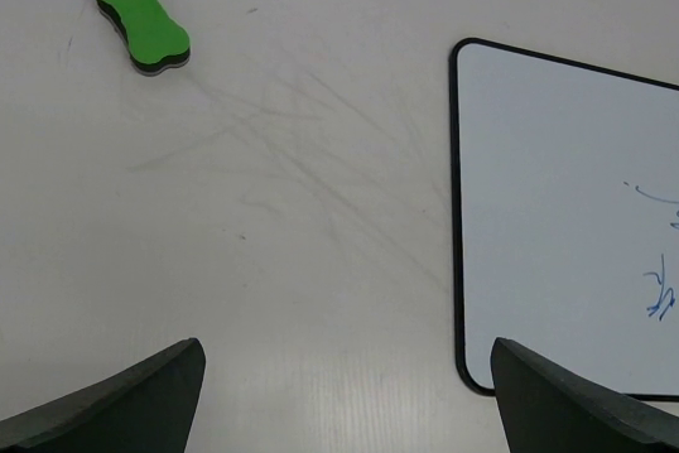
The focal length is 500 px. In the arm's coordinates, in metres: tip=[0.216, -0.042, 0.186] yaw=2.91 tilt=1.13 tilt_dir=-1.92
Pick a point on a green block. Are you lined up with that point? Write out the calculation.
Green block: at (140, 27)
Where the gripper would land if it went straight down: (283, 382)
Error right in the picture ≈ -0.107 m
Error up in the picture ≈ 0.237 m
Picture right, in the arm's axes = (cos(yaw), sin(yaw)) = (cos(2.91), sin(2.91)) = (-0.973, 0.230)
Picture up, in the arm's axes = (-sin(yaw), cos(yaw)) = (-0.230, -0.973)
Move = error right × picture right + error up × picture up = -0.107 × (-0.973, 0.230) + 0.237 × (-0.230, -0.973) = (0.050, -0.255) m
Goal = tip + move = (0.216, -0.042) + (0.050, -0.255) = (0.266, -0.297) m
Distance to move = √(0.050² + (-0.255)²) = 0.260 m
Lined up (within 0.02 m)? 0.260 ≥ 0.02, so no
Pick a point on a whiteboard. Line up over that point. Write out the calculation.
Whiteboard: at (574, 198)
Where the gripper would land if it went straight down: (283, 382)
Error right in the picture ≈ 0.235 m
Error up in the picture ≈ 0.151 m
Picture right, in the arm's axes = (cos(yaw), sin(yaw)) = (cos(2.91), sin(2.91)) = (-0.973, 0.230)
Picture up, in the arm's axes = (-sin(yaw), cos(yaw)) = (-0.230, -0.973)
Move = error right × picture right + error up × picture up = 0.235 × (-0.973, 0.230) + 0.151 × (-0.230, -0.973) = (-0.263, -0.093) m
Goal = tip + move = (0.216, -0.042) + (-0.263, -0.093) = (-0.047, -0.135) m
Distance to move = √((-0.263)² + (-0.093)²) = 0.279 m
Already lined up (within 0.02 m)? 0.279 ≥ 0.02, so no
